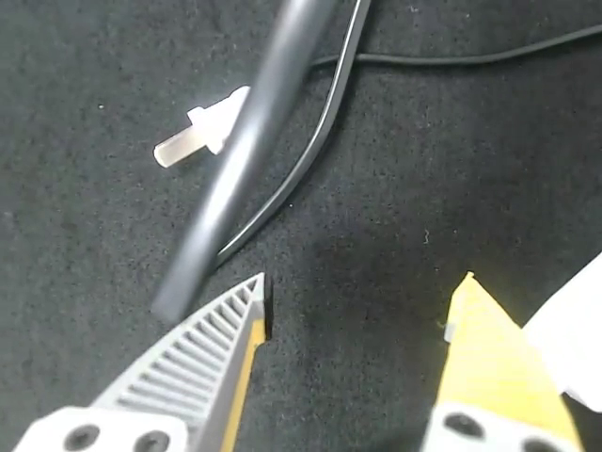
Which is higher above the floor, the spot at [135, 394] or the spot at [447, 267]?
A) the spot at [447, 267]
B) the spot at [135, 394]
B
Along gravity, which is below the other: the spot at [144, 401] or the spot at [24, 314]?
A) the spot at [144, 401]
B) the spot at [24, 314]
B
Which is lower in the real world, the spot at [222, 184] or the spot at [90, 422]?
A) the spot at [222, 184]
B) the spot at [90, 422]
A
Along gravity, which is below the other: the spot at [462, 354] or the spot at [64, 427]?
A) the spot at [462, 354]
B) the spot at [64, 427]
A
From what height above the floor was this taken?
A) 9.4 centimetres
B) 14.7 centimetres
B
